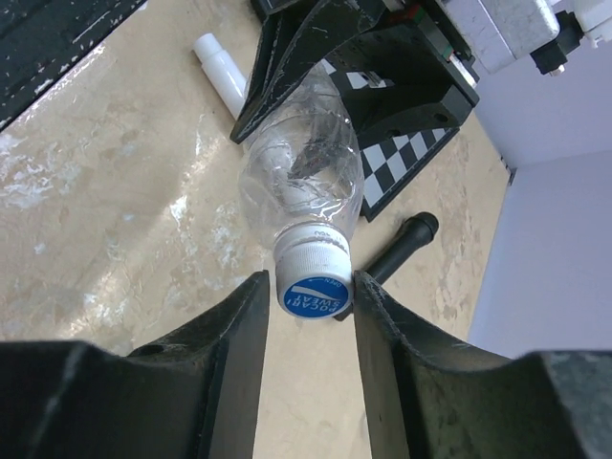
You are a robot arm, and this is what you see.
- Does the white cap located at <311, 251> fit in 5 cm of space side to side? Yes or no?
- yes
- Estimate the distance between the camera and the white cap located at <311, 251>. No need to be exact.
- 14 cm
